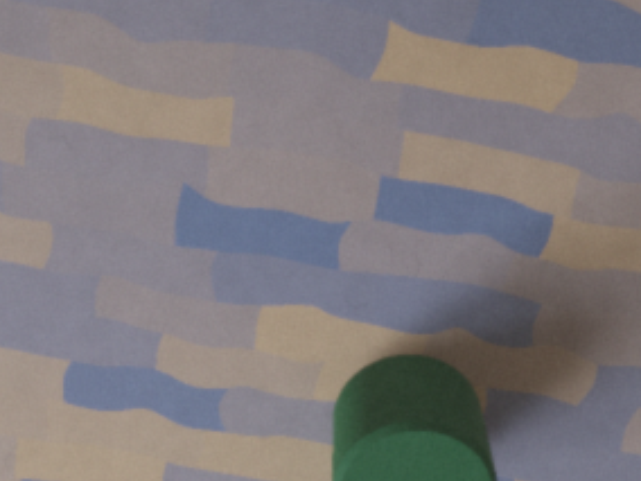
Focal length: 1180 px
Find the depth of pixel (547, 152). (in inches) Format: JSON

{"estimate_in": 7.3}

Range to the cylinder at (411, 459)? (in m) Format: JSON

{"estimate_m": 0.177}

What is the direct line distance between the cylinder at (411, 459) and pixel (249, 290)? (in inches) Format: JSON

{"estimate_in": 1.6}

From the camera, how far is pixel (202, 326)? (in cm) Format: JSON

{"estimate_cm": 19.7}

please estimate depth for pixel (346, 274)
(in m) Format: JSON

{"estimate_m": 0.193}

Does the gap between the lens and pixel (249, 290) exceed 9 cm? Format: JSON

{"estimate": true}

